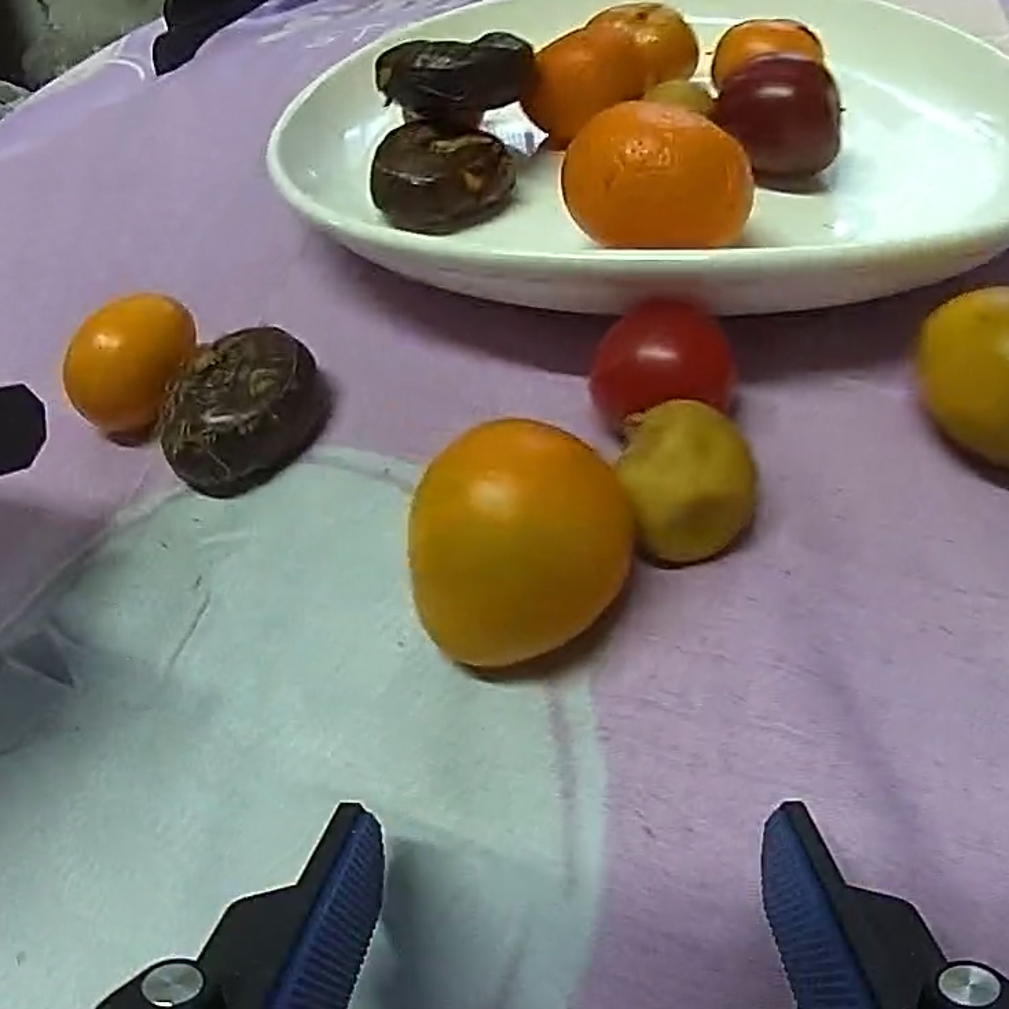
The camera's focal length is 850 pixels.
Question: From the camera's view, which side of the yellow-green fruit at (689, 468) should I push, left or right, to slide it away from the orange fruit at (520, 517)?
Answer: Left.

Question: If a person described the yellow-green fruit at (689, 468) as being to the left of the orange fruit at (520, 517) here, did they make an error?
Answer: Yes.

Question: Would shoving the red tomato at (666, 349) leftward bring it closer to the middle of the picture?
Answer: Yes.

